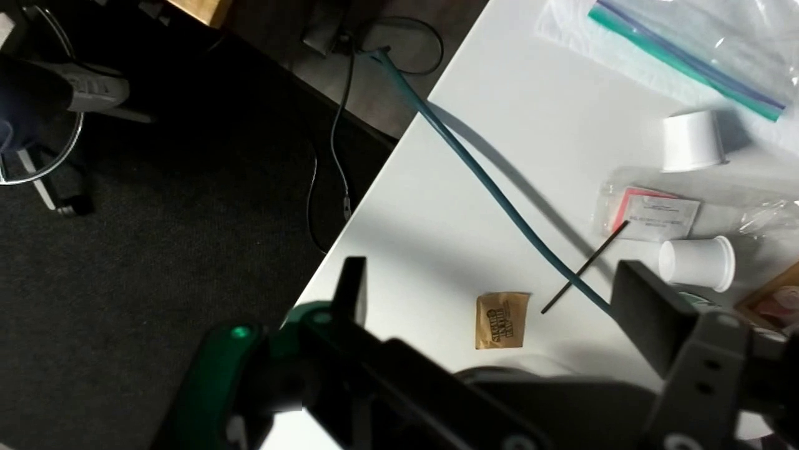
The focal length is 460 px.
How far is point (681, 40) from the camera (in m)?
0.372
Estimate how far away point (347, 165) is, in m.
1.304
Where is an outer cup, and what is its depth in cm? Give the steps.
Location: (695, 261)
Edges: (696, 240), (696, 285)
Apparent span = 285 - 240 = 45 px
Physical span ~ 3.9 cm
Distance from the camera = focal length * physical span / apparent span = 460 * 3.9 / 45 = 39.9 cm
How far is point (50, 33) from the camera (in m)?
1.149
